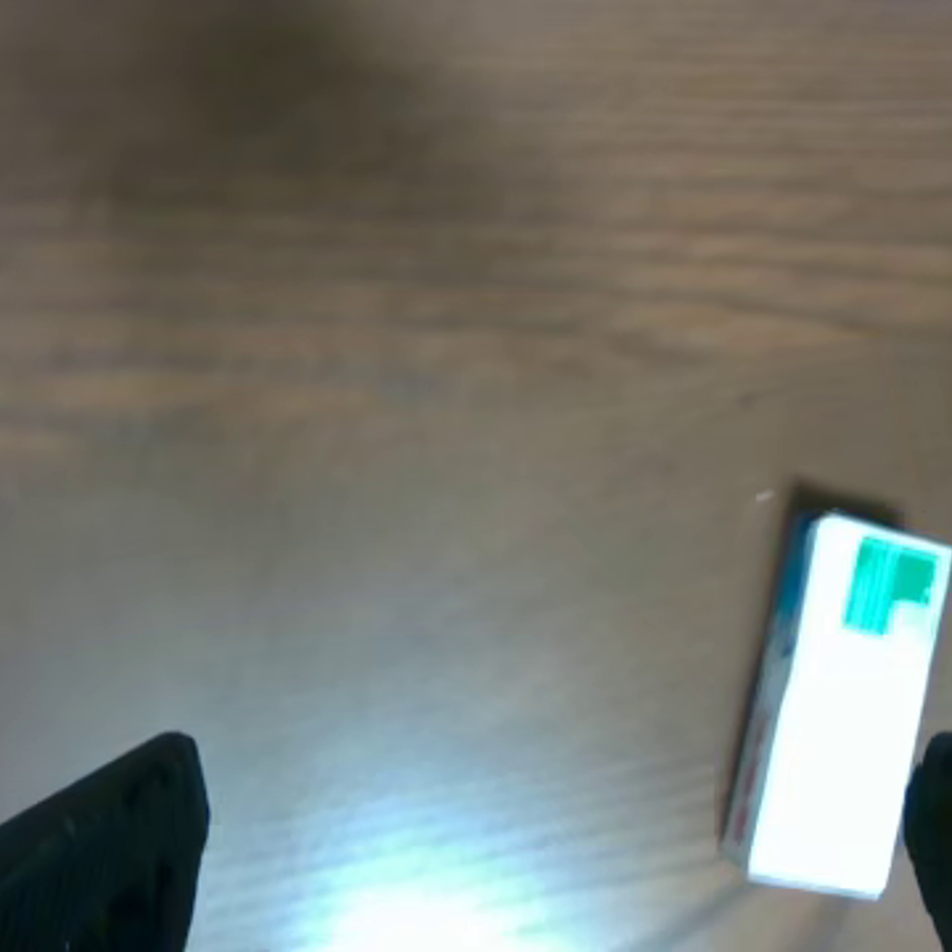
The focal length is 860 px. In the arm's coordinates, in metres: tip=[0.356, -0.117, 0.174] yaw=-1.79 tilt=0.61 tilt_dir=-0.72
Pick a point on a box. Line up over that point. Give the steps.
Box: pixel (866, 577)
Where the gripper would land: (362, 620)
Gap right in the picture ~ 0.168 m
Gap up in the picture ~ 0.015 m
Picture right, in the arm's axes = (cos(yaw), sin(yaw)) = (cos(-1.79), sin(-1.79)) = (-0.217, -0.976)
Picture up, in the arm's axes = (-sin(yaw), cos(yaw)) = (0.976, -0.217)
Move = gap right * picture right + gap up * picture up = 0.168 * (-0.217, -0.976) + 0.015 * (0.976, -0.217) = (-0.022, -0.167) m
Goal = tip + move = (0.356, -0.117) + (-0.022, -0.167) = (0.334, -0.284) m
Length of the move = sqrt((-0.022)**2 + (-0.167)**2) = 0.168 m
Lined up already (within 0.02 m)? 0.168 >= 0.02, so no
